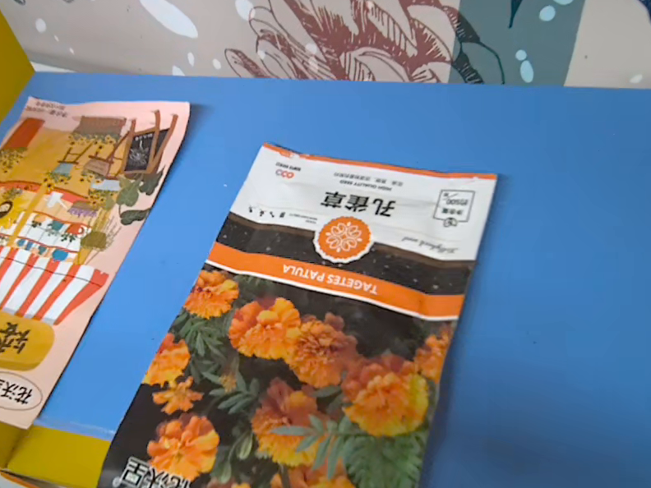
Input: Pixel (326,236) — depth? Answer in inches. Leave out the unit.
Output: 9.5
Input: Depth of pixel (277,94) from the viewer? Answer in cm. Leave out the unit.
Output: 31.0
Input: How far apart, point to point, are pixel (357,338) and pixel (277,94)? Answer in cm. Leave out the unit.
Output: 15.0
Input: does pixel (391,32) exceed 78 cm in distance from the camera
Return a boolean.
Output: False
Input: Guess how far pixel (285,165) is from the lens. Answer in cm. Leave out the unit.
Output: 27.3
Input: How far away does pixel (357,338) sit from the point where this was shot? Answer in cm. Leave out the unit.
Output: 21.4
